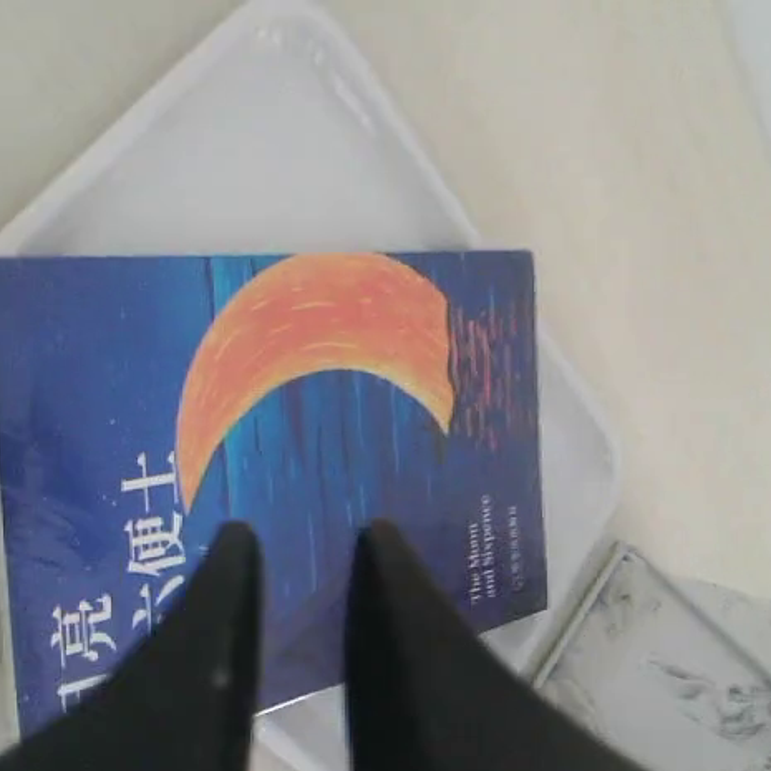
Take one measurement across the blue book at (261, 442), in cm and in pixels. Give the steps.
Actual span ≈ 14.5 cm
Opposite edges: (253, 256), (273, 706)
Span in pixels = √((273 - 253)² + (706 - 256)²) = 450 px
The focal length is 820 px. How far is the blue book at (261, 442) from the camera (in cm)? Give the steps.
Distance from the camera = focal length · actual span / span in pixels = 820 · 14.5 / 450 = 26.4 cm
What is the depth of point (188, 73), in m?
0.266
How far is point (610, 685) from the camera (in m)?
0.343
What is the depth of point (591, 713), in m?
0.339
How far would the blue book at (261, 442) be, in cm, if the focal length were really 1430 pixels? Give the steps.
Distance from the camera = focal length · actual span / span in pixels = 1430 · 14.5 / 450 = 46.1 cm
